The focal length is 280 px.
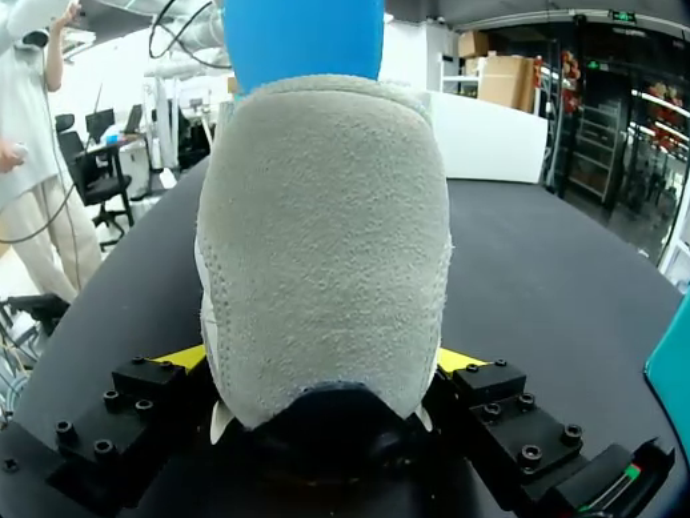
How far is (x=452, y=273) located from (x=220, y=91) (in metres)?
4.519

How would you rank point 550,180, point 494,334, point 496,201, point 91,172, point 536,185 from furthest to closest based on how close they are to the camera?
point 550,180, point 91,172, point 536,185, point 496,201, point 494,334

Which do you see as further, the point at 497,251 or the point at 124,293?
the point at 497,251

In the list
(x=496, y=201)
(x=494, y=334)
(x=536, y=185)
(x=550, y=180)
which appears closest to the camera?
(x=494, y=334)

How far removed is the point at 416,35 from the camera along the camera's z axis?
3547 mm

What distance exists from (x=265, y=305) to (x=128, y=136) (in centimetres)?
214.4

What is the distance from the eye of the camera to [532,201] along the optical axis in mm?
388

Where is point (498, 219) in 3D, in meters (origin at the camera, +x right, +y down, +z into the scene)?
(0.190, -0.047, 0.308)

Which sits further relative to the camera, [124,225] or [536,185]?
[124,225]

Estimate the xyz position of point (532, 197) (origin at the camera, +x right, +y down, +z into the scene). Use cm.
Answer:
(32.9, -10.2, 40.6)

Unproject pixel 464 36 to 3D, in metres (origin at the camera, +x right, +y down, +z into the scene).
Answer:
(2.143, -3.720, 3.370)

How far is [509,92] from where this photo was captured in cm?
241.2

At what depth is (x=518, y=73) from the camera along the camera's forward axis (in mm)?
2204

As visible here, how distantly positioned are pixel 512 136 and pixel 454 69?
499.1 cm

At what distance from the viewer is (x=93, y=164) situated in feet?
4.947

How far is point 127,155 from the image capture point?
1794 mm

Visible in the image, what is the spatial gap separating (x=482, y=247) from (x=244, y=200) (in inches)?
9.52

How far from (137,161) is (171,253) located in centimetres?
243.5

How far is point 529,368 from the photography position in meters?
0.128

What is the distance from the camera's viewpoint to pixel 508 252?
0.787ft

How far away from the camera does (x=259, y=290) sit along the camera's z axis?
6.0 centimetres

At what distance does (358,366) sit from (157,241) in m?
0.249
